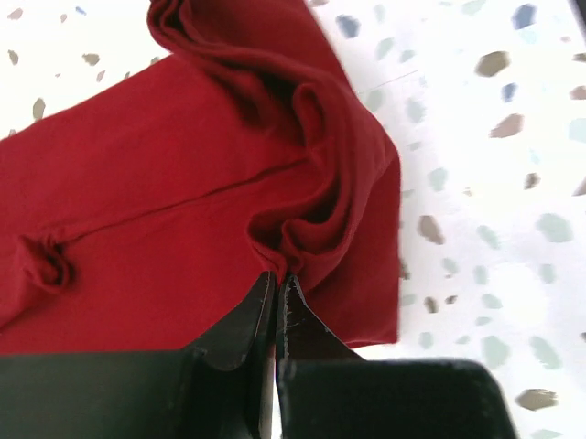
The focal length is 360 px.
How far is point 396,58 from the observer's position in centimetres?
23.5

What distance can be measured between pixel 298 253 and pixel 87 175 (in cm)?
22.9

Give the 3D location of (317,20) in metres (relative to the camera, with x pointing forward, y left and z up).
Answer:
(0.248, -0.013, 0.141)

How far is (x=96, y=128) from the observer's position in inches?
11.52

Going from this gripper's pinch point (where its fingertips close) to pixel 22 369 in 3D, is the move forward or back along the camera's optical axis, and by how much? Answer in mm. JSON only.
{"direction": "back", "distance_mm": 116}

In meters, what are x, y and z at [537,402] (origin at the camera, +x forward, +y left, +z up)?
(0.206, -0.140, -0.106)

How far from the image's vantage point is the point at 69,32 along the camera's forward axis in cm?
31.5

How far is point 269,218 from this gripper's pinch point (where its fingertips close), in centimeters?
2.9

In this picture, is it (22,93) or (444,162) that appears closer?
(444,162)

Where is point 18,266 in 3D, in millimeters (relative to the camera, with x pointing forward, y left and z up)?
(277, 220, -35)

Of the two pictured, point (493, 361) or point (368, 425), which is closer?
point (368, 425)

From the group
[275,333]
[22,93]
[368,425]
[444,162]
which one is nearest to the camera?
[368,425]

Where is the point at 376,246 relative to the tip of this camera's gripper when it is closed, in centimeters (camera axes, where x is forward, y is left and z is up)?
(5.9, -5.3, 1.0)

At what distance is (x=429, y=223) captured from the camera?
8.90 inches

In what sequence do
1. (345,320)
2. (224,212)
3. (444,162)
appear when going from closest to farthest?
(345,320) < (444,162) < (224,212)

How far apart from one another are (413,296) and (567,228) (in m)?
0.096

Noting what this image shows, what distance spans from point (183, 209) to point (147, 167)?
46 mm

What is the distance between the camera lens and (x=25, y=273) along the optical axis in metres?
0.271

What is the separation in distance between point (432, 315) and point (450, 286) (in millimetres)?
21

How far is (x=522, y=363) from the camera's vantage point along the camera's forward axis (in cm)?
20.9

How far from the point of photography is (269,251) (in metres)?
0.151

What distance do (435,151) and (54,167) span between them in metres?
0.305

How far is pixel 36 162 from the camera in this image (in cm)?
30.8

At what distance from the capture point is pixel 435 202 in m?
0.226

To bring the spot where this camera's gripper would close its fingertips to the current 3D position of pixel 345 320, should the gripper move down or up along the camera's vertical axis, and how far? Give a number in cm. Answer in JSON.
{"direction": "down", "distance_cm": 3.0}

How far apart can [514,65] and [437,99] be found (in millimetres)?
47
